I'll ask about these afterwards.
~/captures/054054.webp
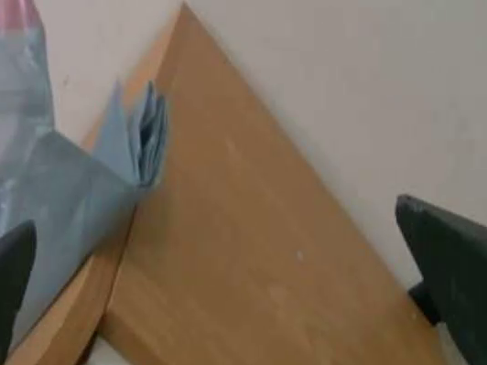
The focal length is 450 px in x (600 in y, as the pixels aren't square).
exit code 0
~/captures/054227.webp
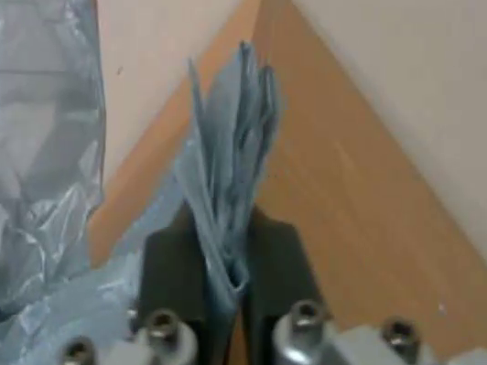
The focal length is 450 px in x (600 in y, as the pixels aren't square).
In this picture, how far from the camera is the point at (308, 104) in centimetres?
about 29.2 cm
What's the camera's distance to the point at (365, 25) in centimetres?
about 39.8 cm
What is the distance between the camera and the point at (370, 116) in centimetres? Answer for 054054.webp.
about 52.5 cm
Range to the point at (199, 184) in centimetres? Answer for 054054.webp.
about 30.2 cm
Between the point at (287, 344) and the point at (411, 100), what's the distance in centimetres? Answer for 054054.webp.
about 30.6 cm
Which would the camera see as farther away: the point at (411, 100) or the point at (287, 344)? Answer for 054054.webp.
the point at (411, 100)
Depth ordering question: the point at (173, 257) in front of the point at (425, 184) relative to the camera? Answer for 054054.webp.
yes
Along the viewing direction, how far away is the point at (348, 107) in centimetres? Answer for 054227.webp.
about 35.1 cm
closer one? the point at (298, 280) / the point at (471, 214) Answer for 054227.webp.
the point at (298, 280)
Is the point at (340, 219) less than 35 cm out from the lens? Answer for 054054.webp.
no
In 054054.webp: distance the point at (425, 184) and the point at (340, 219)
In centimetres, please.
about 10.9 cm
